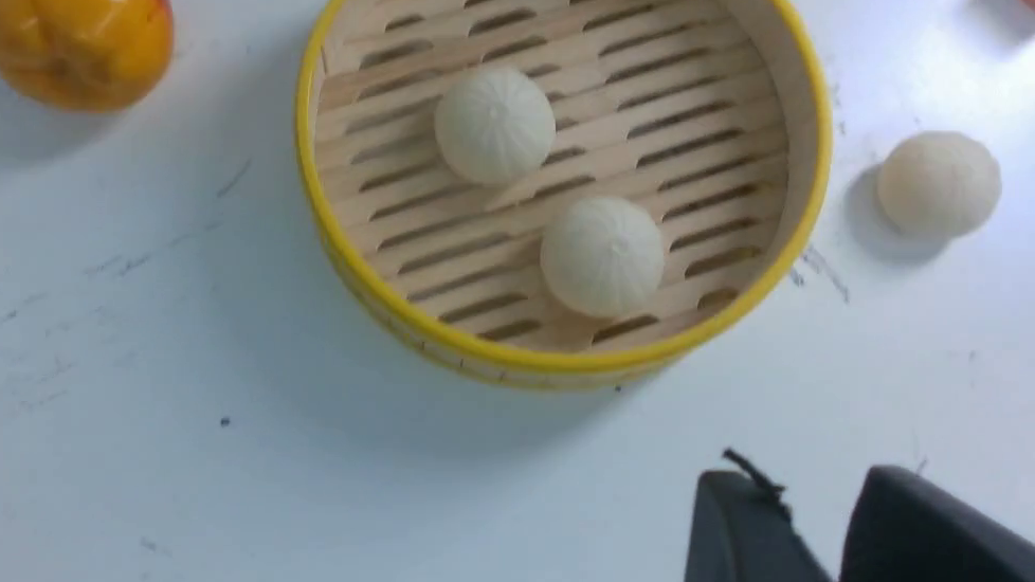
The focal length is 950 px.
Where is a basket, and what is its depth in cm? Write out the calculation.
Pixel: (807, 112)
Edges: (296, 149), (832, 149)
Size in the image = 832 - 296 = 536 px
Actual size ≈ 21.9 cm
Depth = focal length * actual size / size in the image = 950 * 21.9 / 536 = 38.8 cm
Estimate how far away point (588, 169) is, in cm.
42.7
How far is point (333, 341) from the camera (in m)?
0.441
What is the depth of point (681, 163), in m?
0.430
